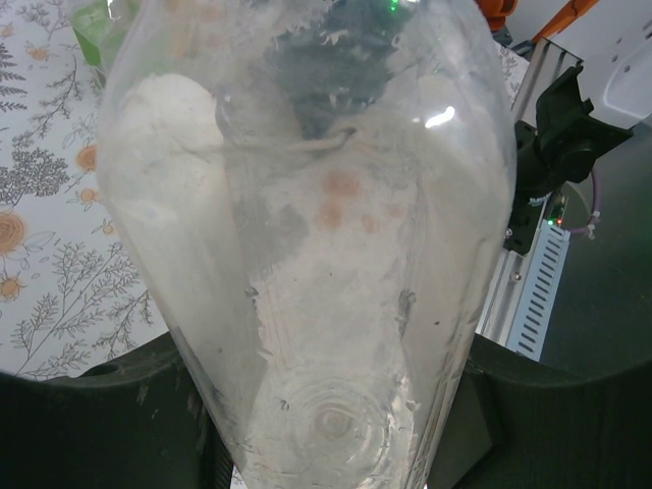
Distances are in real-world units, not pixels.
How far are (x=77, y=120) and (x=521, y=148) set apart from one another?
0.524 meters

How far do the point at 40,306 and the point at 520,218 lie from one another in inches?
19.88

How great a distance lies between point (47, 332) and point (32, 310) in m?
0.024

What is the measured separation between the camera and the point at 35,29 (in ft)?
1.445

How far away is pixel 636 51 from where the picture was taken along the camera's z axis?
321 mm

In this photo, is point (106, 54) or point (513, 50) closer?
point (106, 54)

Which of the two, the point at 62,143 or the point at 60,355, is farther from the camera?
the point at 62,143

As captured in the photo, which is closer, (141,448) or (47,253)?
(141,448)

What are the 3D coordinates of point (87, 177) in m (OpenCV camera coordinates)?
(-0.230, -0.066, 0.388)

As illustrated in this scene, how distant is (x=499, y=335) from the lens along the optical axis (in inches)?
16.66

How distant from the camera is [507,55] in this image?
61.3cm

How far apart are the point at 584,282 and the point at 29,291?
23.01 inches

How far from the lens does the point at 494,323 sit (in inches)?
16.83

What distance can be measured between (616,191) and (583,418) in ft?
2.116

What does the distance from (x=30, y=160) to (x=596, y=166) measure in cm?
69.9

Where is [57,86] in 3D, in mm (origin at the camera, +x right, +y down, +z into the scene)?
(-281, -169, 419)

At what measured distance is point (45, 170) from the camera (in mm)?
381

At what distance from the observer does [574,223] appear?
511 millimetres

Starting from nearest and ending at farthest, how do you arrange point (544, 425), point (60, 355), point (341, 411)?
1. point (544, 425)
2. point (341, 411)
3. point (60, 355)

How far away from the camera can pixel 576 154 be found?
1.262 ft

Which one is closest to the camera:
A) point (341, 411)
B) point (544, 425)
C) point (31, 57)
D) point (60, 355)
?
point (544, 425)

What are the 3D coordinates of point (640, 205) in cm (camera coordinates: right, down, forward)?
(44.5, -5.6, 55.2)

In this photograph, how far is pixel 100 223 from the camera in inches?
14.71
